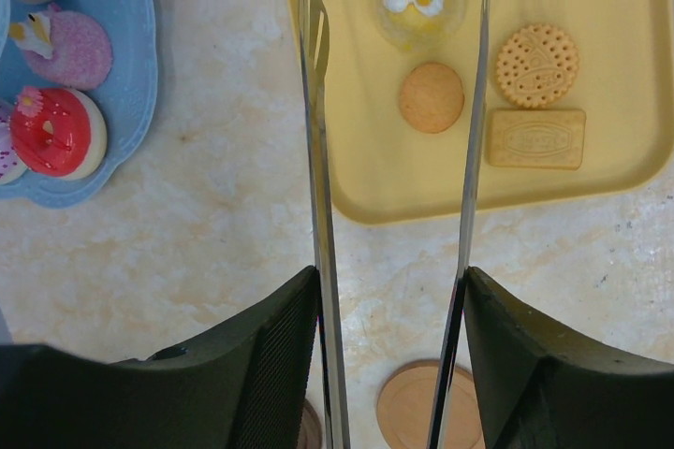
Operator: Nudging the red doughnut sideways with fingers on its right side in the camera's view: toward the gripper or away from the gripper?
Robot: away from the gripper
Operator: Which side, left or right, should the arm veer to avoid clipping the blue plate at column 124, row 97?
Robot: right
Operator: Which side of the gripper, right or left, faces toward the red doughnut in the camera image?
Robot: left
